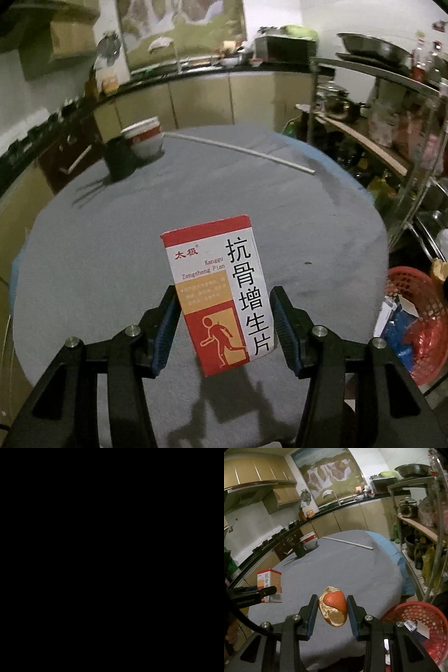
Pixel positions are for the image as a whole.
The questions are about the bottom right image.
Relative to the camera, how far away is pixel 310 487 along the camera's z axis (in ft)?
5.97

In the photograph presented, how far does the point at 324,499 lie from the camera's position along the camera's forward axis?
1936 millimetres

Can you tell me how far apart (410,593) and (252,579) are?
103.7 cm

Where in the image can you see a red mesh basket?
(420, 620)

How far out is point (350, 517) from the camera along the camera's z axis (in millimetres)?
1525

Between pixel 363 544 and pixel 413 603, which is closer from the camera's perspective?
pixel 413 603

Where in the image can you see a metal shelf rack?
(433, 534)

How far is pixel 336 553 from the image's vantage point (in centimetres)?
54.2

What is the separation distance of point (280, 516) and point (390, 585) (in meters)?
2.16

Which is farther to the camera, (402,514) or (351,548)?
(402,514)

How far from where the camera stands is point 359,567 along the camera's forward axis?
1.238 ft

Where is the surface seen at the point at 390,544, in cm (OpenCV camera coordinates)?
(24.2, -7.5, 42.5)

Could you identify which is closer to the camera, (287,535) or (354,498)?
(287,535)

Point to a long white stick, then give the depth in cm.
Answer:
[346,542], 60.7 cm

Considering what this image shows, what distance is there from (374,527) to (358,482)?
3.384 feet

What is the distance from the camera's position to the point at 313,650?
0.17m

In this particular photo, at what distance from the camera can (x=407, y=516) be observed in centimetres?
67.9

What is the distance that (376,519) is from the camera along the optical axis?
1445 mm

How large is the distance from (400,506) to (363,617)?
38.01 inches

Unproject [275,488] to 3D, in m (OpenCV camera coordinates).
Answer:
(-0.991, -1.249, 1.263)

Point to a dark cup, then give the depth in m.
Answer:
(300, 549), 0.689 m

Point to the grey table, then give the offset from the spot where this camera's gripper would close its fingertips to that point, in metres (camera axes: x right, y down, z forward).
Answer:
(346,568), offset (0.046, -0.015, 0.275)
